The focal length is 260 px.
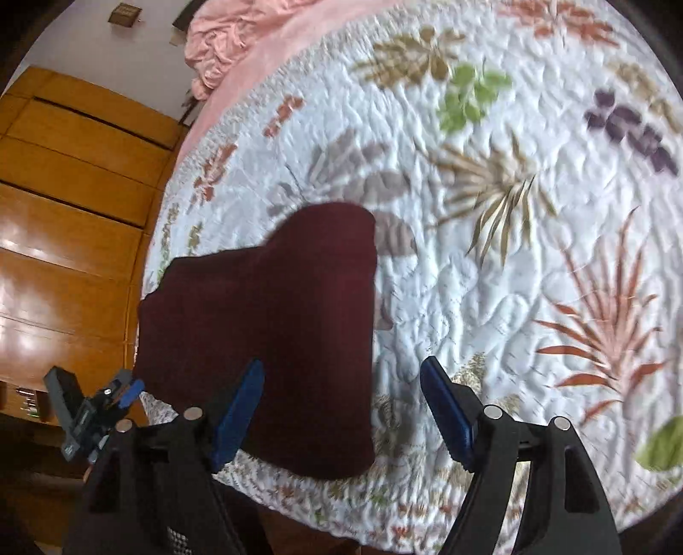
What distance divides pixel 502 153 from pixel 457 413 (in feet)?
0.507

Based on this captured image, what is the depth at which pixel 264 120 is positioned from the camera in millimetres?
334

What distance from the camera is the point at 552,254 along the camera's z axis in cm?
10.6

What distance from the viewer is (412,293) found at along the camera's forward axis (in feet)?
0.509

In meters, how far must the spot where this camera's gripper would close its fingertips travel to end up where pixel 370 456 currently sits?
0.070

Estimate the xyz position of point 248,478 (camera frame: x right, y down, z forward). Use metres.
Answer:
(-0.091, 0.183, 0.197)

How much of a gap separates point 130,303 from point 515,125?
6.431 feet

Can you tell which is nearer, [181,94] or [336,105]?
[336,105]

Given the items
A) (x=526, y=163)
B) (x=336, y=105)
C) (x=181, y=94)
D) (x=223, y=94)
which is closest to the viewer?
(x=526, y=163)

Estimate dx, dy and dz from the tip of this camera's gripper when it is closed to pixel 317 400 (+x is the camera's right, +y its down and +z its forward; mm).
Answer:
(-16, 35, 30)

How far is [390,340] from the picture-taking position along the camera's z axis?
157 millimetres

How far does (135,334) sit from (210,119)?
1.459 meters

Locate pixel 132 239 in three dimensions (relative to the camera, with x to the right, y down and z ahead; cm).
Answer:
(-146.6, -36.5, 137.8)

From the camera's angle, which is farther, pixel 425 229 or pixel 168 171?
pixel 168 171

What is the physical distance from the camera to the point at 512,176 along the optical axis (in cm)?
12.3

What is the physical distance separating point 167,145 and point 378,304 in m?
2.451

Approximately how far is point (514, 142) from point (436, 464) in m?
0.205

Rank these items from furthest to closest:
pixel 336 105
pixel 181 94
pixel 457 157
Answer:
pixel 181 94, pixel 336 105, pixel 457 157

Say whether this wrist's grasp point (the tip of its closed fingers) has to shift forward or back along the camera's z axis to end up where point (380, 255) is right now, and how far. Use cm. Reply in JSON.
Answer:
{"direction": "forward", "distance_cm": 4.6}

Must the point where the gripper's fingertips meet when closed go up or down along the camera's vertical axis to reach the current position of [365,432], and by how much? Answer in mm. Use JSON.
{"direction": "down", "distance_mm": 52}

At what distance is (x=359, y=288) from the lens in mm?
168

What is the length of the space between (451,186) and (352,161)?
0.306 feet

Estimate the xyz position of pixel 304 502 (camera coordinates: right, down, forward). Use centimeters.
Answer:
(-2.9, 16.6, 15.5)

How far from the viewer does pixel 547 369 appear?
0.323 feet

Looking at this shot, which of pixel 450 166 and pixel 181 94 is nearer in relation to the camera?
pixel 450 166

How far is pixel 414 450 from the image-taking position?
0.419 ft

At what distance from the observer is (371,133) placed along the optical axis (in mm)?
197
